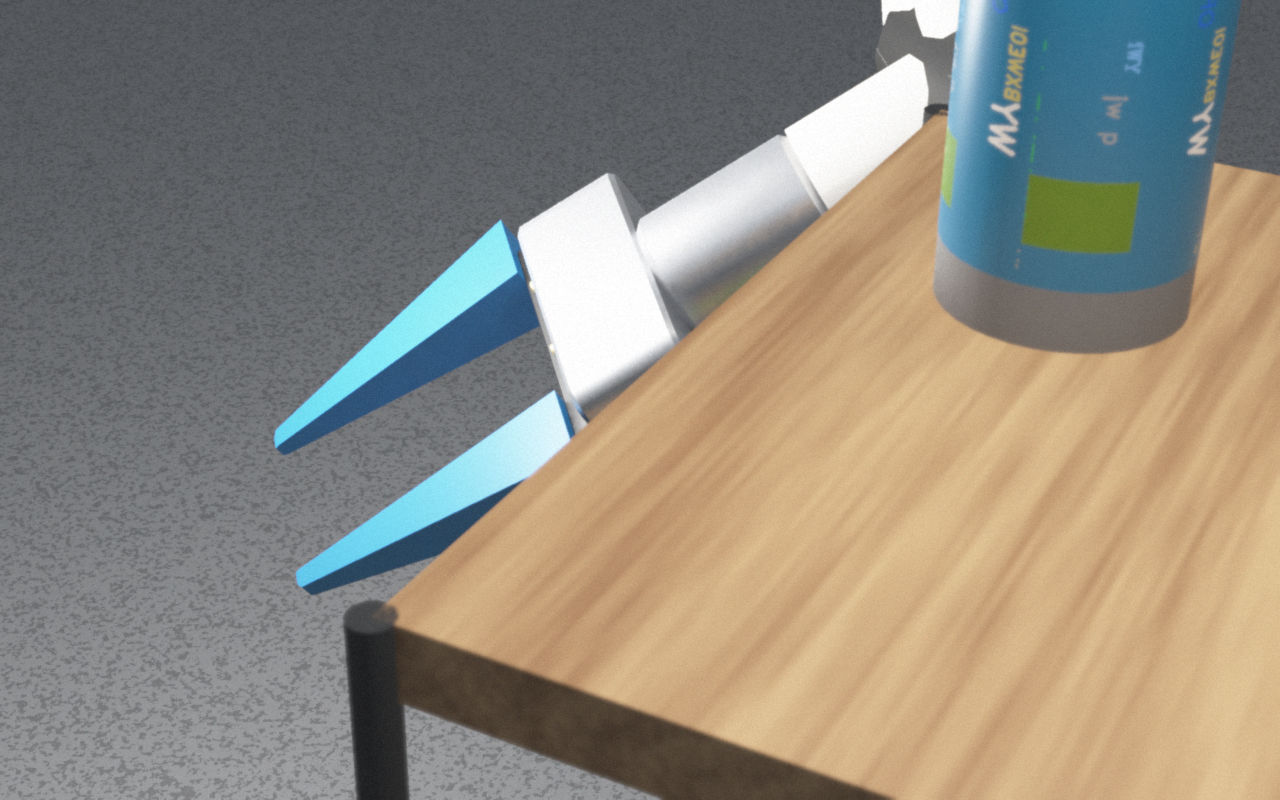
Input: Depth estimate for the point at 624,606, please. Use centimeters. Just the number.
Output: 35.4
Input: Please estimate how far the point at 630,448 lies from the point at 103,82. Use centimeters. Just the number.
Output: 161.7
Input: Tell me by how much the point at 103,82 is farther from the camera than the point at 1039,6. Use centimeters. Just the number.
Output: 149.7
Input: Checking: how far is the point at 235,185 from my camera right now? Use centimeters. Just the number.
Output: 169.3
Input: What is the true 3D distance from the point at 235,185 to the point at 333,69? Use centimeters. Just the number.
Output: 29.0
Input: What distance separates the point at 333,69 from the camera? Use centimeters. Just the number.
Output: 194.2
